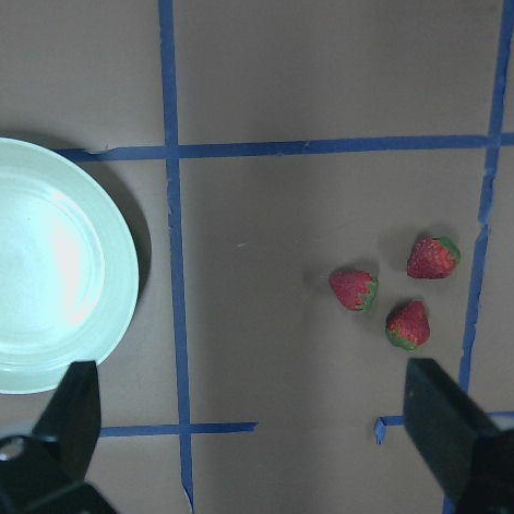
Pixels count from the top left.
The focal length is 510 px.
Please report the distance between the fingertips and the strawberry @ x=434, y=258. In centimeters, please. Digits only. 26.5
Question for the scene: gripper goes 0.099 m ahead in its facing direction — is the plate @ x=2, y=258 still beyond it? yes
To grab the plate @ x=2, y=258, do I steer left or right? left
